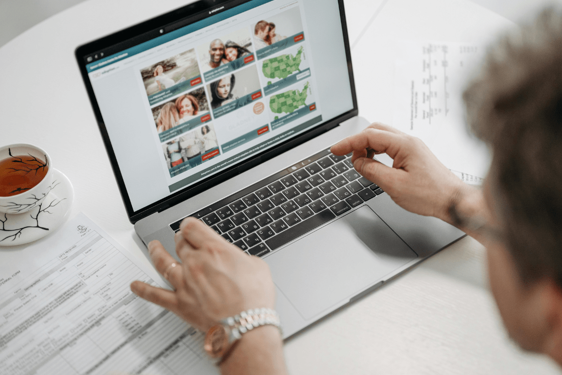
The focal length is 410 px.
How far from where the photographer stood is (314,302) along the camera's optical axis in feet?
2.06

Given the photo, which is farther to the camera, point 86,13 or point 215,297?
point 86,13

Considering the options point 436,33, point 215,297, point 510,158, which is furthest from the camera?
point 436,33

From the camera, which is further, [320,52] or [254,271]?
[320,52]

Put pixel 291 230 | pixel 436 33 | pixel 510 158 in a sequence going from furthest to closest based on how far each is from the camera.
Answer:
pixel 436 33 > pixel 291 230 > pixel 510 158

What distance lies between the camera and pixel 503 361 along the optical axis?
22.6 inches

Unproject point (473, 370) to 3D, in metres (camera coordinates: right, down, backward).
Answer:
(0.26, 0.25, -0.57)

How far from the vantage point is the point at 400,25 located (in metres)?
1.12

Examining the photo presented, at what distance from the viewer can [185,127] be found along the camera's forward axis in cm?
72

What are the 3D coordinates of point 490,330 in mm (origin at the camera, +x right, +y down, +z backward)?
(302, 206, -600)

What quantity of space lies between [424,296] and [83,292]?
0.54 metres

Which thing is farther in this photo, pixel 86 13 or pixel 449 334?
pixel 86 13

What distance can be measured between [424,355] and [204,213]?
42 cm

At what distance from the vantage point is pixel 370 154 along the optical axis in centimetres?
79

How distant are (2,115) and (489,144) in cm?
102

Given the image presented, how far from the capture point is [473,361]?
1.90ft

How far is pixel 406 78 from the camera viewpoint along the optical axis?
3.34 ft

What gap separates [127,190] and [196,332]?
266mm

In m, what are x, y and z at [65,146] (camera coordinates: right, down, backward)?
(-0.47, -0.09, -0.91)

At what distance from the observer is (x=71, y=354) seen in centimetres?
60

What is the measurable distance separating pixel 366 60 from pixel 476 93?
2.27 ft

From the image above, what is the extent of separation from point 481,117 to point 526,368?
1.24ft

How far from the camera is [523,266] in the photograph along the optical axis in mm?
407
